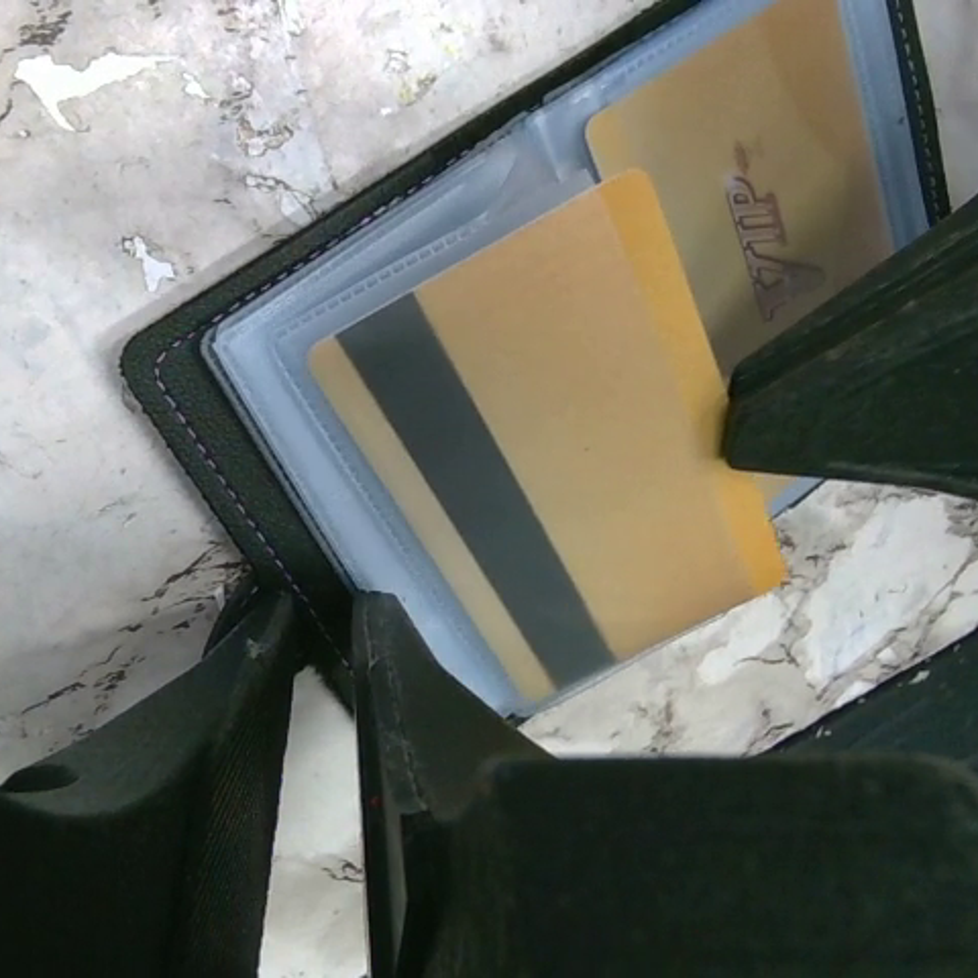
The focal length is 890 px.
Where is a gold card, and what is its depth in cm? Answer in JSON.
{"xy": [526, 396], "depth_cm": 13.5}
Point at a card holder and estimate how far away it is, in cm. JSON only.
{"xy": [510, 168], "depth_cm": 14.0}
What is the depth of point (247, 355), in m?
0.13
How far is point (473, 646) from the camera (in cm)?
16.0
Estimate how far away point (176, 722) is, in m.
0.09
